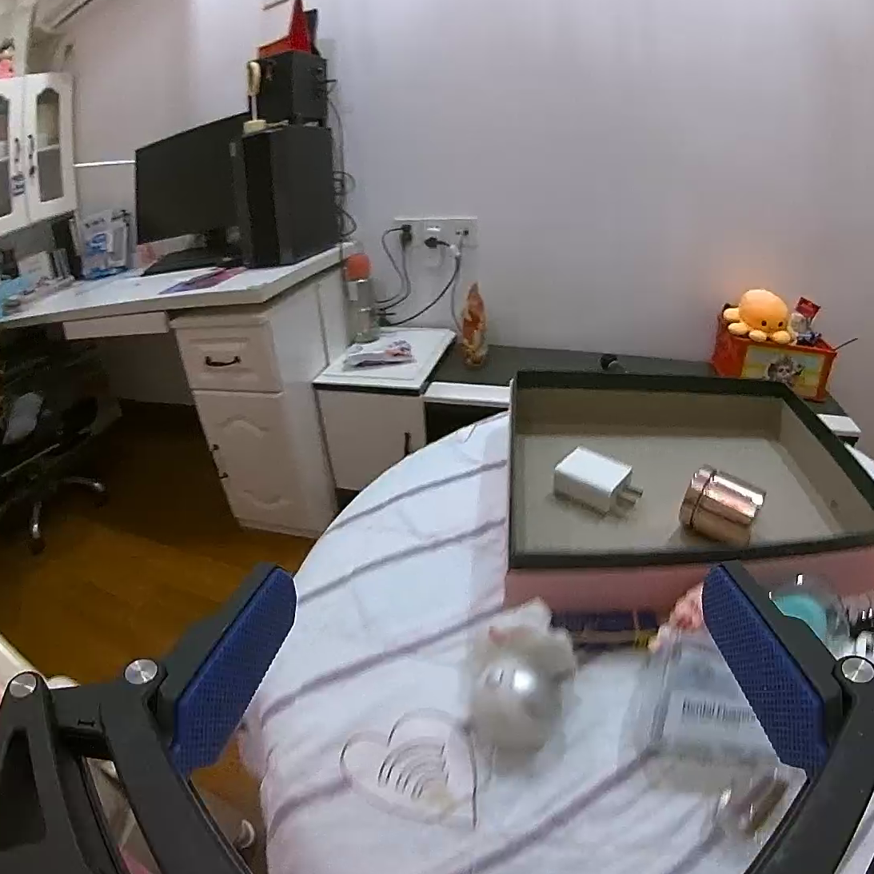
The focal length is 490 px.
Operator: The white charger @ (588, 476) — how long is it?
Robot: 68 millimeters.
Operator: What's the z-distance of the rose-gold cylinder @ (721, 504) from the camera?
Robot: 311 millimeters.
